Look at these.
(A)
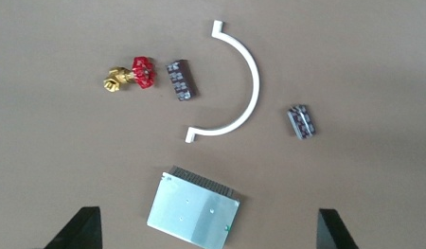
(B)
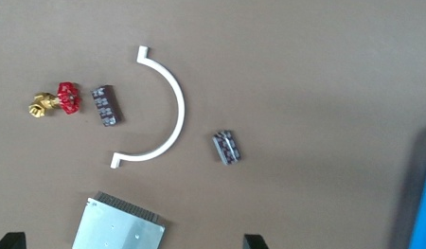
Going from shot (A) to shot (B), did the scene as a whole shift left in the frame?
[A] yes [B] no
[A]
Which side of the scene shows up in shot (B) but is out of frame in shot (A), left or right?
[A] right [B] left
[A]
